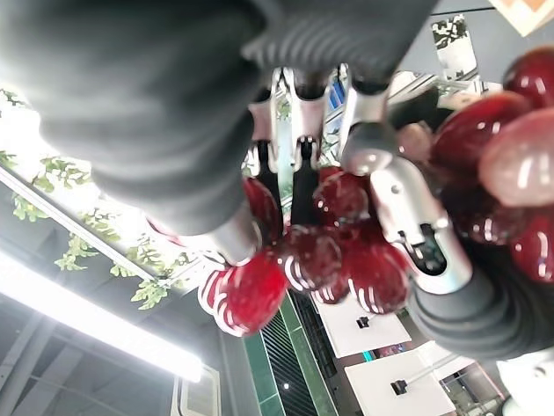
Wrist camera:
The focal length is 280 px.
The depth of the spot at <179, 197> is 2.6 inches.
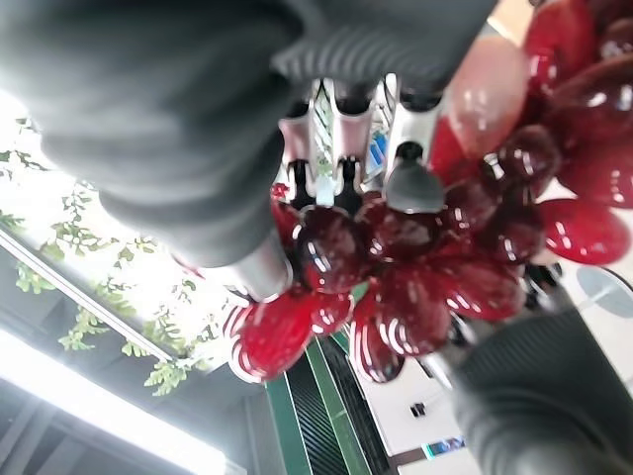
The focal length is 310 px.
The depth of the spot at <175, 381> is 35.2 inches.
